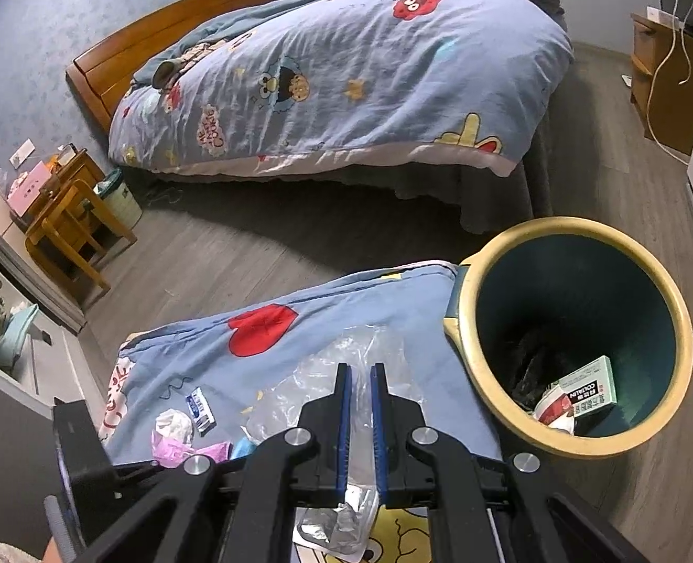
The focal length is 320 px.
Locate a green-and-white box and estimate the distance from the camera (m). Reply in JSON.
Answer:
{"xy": [588, 387], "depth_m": 0.328}

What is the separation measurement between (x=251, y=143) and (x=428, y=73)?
0.498m

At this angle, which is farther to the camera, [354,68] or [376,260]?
[376,260]

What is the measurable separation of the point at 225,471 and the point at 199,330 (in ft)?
1.196

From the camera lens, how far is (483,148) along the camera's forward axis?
11.29 inches

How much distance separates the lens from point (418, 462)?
0.225 feet

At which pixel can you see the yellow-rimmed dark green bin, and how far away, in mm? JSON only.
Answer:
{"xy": [575, 343], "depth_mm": 389}

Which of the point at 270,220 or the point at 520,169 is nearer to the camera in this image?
the point at 520,169

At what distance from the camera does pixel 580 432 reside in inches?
12.68

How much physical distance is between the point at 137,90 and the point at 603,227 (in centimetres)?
189.4

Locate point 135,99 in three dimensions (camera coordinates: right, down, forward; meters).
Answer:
(-1.046, -0.910, 1.147)

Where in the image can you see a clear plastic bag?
[323, 379]

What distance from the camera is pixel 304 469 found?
68mm

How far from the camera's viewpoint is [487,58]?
10.15 inches

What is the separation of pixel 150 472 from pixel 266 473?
23.4cm

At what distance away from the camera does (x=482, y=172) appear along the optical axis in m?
0.432

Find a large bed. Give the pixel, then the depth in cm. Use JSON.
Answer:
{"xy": [344, 75], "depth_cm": 44.9}

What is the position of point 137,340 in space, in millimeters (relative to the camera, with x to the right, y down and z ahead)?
(-330, 88, 425)

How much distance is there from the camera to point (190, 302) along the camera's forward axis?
83.0cm

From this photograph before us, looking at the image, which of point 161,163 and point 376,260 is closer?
point 376,260

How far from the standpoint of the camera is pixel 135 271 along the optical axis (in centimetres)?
107.0
